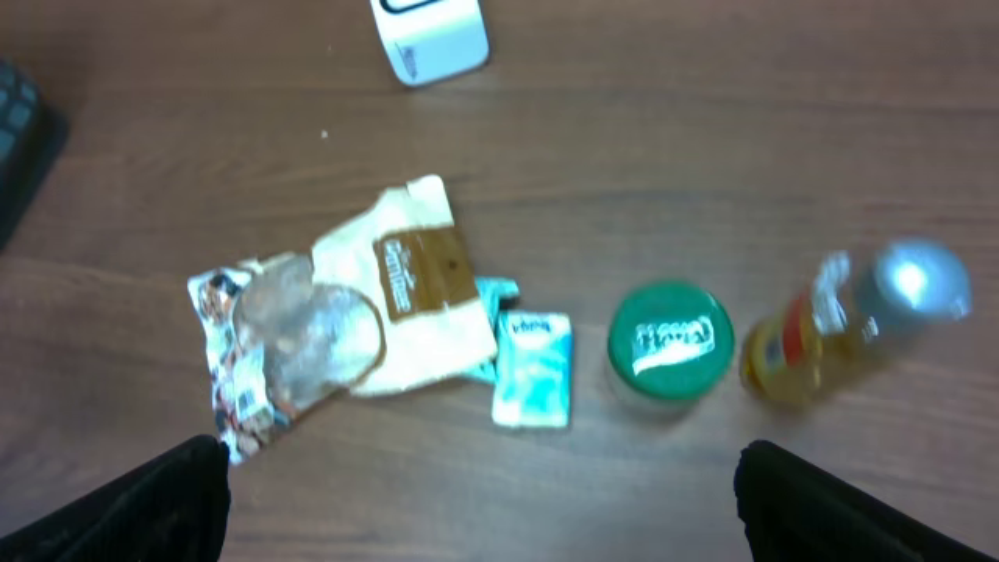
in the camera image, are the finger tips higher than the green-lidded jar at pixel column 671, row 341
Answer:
no
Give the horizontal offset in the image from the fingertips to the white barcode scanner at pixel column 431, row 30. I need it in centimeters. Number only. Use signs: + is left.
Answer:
5.7
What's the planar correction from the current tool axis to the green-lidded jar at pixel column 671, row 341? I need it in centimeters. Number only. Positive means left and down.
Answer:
-9.4, 7.2
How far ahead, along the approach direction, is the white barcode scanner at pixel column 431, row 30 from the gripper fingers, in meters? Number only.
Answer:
0.409
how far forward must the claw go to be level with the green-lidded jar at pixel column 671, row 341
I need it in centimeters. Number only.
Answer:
16.1
